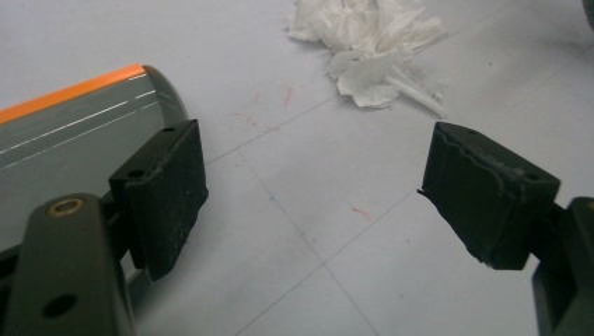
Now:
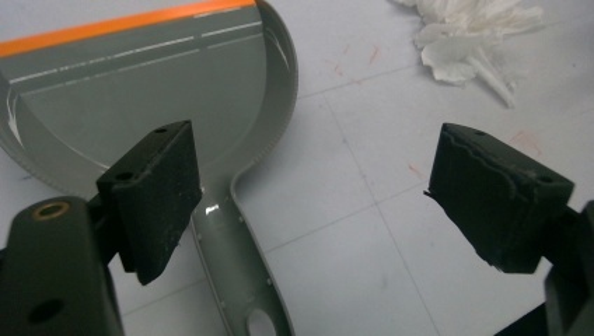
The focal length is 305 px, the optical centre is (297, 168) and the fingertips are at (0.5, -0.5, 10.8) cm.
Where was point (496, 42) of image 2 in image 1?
[408, 58]
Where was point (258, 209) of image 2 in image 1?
[176, 313]
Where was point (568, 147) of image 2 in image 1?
[513, 144]
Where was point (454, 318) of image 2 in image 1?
out of view
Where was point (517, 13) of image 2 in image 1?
[418, 26]
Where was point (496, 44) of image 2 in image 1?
[409, 59]
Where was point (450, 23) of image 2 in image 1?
[358, 48]
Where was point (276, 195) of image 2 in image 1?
[198, 287]
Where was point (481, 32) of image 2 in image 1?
[388, 51]
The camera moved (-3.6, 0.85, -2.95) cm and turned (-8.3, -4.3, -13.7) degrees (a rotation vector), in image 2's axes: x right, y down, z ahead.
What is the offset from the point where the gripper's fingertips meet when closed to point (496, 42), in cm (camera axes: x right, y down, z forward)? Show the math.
In image 1: (408, 58)
Lens distortion: small, but there's too little parallax to triangulate reliably
Depth ≈ 24.9 cm
Right of the camera ≈ 16.5 cm
Down from the camera ≈ -10.4 cm
From the fingertips = (right, down, depth) - fingertips = (16.5, -10.4, 24.9) - (0.5, -0.5, 10.8) = (16.0, -9.9, 14.1) cm
Between the fingers? no
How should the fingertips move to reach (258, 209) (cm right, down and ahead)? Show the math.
In image 1: (176, 313)
Lens distortion: small
With the camera's turn undone = (176, 313) rotated by (8.3, 4.3, 13.7) degrees = (183, 232)
Shift in x = 183 - 258 = -75 px
Pixels from centre = 183 - 297 = -114 px
Depth = (focal length · move right - pixels from centre · move ahead) / shift = (305 · (-3.6) - (-114) · (-2.95)) / (-75) = (-1098 - 336.3) / (-75) = -1434.3 / (-75) = 19.1 cm
Right of the camera = (x - centre x) · depth / focal length = (258 - 297) · 19.1 / 305 = -2.4 cm
Down from the camera = (y - centre y) · depth / focal length = (209 - 168) · 19.1 / 305 = 2.6 cm
From the fingertips = (right, down, depth) - fingertips = (-2.4, 2.6, 19.1) - (0.5, -0.5, 10.8) = (-2.9, 3.1, 8.3) cm
Between the fingers? no
